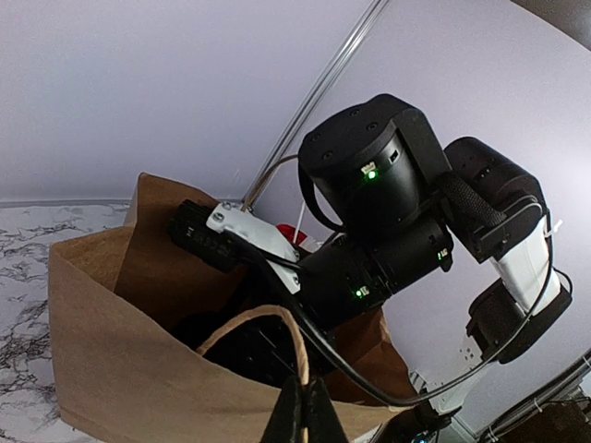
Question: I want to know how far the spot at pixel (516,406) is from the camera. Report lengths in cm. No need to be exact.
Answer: 58 cm

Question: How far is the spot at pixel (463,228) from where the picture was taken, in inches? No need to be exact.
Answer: 7 in

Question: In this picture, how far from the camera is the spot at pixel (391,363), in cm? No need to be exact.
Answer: 26 cm

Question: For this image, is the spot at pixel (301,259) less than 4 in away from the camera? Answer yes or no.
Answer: no

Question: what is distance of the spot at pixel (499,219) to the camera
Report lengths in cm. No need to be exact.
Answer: 16 cm

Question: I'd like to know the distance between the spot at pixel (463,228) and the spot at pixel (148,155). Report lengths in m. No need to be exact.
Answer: 0.66 m

